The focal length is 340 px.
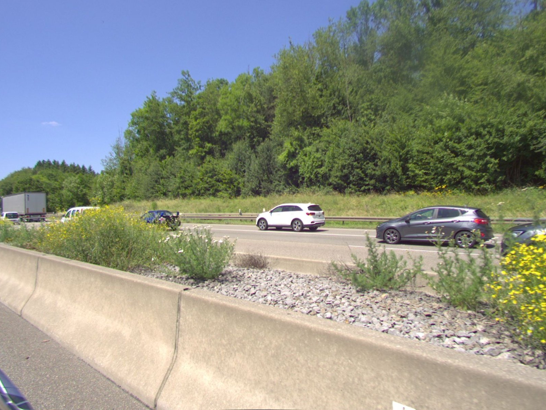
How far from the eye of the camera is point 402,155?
2794 cm

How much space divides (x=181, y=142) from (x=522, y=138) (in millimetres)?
46482

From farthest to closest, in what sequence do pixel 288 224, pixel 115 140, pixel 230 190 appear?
pixel 115 140 > pixel 230 190 > pixel 288 224

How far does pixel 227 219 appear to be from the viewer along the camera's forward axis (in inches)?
1215

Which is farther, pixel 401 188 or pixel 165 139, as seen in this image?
pixel 165 139

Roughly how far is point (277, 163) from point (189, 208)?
12.2 m

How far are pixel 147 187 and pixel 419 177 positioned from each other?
1544 inches

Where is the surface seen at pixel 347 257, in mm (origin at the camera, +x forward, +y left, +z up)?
(9962, -2159, -1490)

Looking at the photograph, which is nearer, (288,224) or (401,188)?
(288,224)

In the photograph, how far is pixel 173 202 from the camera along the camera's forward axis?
45414 mm

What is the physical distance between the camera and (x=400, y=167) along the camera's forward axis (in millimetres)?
27670

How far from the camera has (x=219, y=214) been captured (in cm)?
3593

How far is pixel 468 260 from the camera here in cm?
918

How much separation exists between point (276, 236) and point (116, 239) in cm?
1317

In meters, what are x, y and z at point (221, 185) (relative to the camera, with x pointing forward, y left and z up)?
(42.02, 6.45, 2.33)

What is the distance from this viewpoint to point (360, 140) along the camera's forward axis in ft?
96.6

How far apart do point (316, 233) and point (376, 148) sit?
12221mm

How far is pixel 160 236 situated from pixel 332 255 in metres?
6.42

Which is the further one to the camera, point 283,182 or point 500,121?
point 283,182

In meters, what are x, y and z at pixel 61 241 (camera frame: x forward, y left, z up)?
(5.14, 3.25, -0.54)

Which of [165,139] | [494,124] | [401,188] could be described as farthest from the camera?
[165,139]

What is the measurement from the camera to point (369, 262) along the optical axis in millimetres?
9053

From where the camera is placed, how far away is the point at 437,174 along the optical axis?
26.7 m
